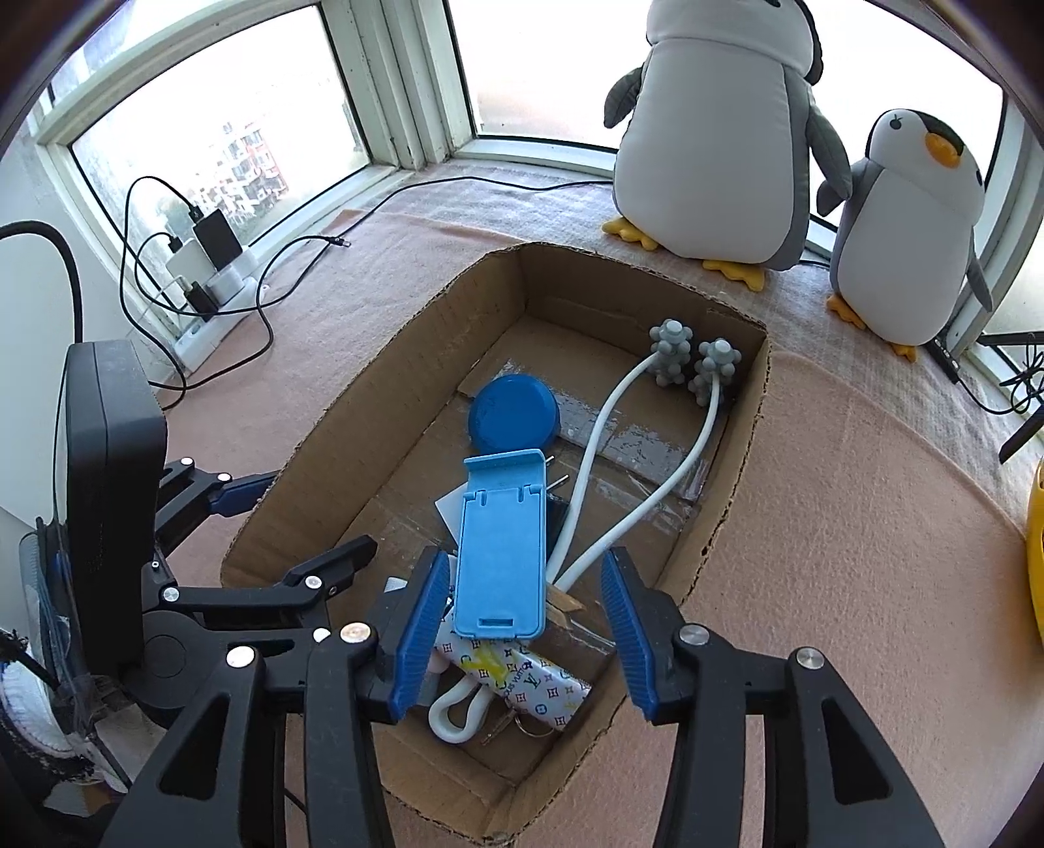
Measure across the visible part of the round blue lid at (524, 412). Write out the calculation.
Physical size ≈ 5.1 cm
Endpoints: (468, 415), (559, 411)
Size in the image = √((559 − 468)² + (415 − 411)²) = 91 px
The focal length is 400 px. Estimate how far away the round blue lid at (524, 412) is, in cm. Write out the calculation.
Depth = focal length × physical size ÷ size in the image = 400 × 5.1 ÷ 91 = 22.4 cm
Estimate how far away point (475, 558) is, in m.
0.157
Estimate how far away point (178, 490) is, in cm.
15.5
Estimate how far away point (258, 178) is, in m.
0.337
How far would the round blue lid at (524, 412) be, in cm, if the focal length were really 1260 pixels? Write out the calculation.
Depth = focal length × physical size ÷ size in the image = 1260 × 5.1 ÷ 91 = 70.6 cm
